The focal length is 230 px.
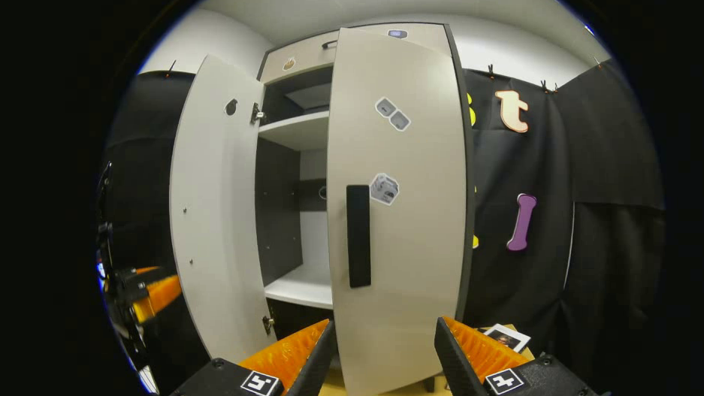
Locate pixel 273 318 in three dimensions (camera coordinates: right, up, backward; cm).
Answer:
(-23.9, -37.2, -53.3)

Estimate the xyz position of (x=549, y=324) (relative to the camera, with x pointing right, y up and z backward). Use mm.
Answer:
(1095, -718, -666)

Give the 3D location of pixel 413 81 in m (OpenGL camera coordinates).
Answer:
(0.104, 0.265, -0.364)

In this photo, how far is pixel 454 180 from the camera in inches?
15.01

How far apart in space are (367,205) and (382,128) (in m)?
0.146

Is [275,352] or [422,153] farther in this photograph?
[422,153]

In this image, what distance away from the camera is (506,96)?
0.841 metres

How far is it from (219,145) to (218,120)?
0.231 feet

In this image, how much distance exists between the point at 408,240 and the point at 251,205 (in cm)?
39.5

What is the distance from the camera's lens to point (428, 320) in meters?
0.343

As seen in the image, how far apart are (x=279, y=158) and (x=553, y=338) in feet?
5.410

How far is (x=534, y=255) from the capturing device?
774 millimetres

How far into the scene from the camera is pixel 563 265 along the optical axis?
2.321 ft

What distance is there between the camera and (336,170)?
1.041 ft

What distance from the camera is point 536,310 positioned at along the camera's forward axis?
72.1cm

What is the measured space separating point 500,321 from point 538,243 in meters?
0.490

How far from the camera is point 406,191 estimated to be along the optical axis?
35.1 cm

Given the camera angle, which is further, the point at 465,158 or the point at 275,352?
the point at 465,158

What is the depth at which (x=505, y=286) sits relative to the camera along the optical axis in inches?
31.42

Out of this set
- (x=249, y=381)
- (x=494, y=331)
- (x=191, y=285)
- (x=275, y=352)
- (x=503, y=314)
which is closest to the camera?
(x=249, y=381)

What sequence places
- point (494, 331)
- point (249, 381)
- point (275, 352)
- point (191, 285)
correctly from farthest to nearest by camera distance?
point (494, 331) > point (191, 285) > point (275, 352) > point (249, 381)

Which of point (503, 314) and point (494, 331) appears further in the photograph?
point (503, 314)

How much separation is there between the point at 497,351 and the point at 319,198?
0.750 metres
